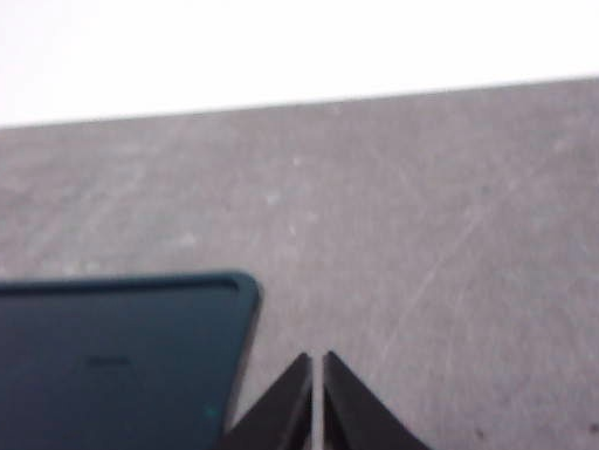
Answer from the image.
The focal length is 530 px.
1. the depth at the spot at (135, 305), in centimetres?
About 35.0 centimetres
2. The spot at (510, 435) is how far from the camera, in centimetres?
About 24.2 centimetres
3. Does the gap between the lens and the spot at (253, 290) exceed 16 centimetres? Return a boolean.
True
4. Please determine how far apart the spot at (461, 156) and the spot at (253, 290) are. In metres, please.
About 0.272 metres
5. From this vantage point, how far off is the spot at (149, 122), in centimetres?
About 70.8 centimetres
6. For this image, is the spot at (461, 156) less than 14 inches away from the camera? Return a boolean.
False
